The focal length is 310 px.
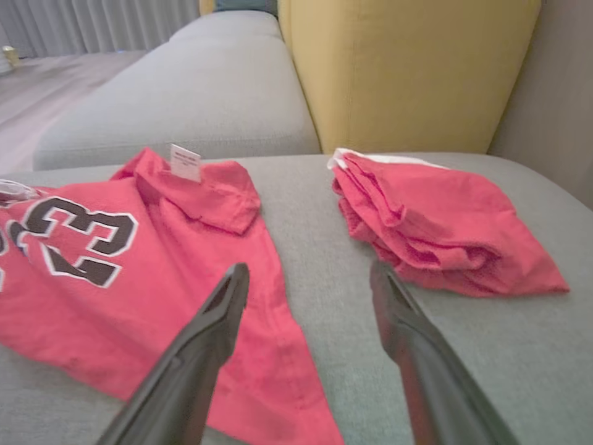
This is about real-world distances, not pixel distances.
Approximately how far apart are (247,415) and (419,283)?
0.15 meters

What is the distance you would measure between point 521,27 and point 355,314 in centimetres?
51.6

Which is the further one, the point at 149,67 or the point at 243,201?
the point at 149,67

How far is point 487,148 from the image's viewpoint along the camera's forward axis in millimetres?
576

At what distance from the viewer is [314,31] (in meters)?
0.68

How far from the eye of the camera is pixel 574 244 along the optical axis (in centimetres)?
27.7

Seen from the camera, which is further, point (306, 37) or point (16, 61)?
point (16, 61)

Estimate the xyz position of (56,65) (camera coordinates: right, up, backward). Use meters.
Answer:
(-2.152, 1.404, -2.804)

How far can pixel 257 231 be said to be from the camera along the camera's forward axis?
0.901ft

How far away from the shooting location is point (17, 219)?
8.84 inches

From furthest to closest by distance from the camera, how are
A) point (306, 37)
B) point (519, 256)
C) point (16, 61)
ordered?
point (16, 61)
point (306, 37)
point (519, 256)

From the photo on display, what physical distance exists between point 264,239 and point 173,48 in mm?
1163

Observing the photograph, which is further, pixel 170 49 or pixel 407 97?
pixel 170 49

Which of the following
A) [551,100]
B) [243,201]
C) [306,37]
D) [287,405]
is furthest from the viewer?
[306,37]

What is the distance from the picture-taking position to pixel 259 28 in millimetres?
1594

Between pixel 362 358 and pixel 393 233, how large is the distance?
0.09m

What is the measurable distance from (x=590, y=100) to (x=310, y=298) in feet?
1.59

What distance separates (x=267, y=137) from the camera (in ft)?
1.95

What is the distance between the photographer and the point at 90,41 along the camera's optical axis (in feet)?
10.43

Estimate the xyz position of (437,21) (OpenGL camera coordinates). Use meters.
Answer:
(0.197, 0.282, -0.436)

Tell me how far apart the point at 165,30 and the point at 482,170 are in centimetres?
372.0

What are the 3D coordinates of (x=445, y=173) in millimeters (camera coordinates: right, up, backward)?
(147, 48, -299)

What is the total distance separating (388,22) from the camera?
43.9 centimetres
